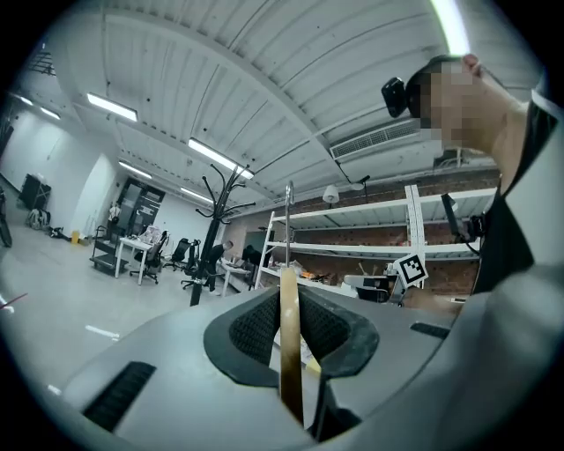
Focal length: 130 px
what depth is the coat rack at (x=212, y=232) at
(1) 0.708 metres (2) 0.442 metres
1
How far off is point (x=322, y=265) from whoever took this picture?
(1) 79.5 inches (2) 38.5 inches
1
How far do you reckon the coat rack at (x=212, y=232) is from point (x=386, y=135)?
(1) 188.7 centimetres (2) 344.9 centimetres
1
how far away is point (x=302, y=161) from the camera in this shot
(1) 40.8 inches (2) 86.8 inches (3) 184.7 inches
2
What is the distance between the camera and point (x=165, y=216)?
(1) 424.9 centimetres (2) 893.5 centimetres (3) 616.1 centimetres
1
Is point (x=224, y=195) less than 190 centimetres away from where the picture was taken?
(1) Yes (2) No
1
